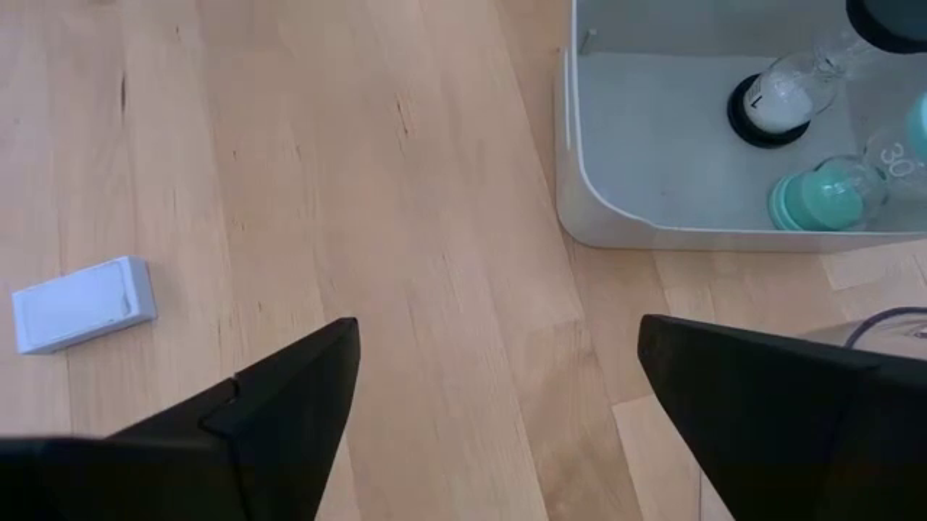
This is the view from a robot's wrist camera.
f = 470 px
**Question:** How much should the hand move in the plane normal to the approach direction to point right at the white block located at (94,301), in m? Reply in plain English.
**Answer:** Go 0.204 m to the left and 0.051 m down.

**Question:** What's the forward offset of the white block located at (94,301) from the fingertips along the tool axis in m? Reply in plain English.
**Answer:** Roughly 0.127 m.

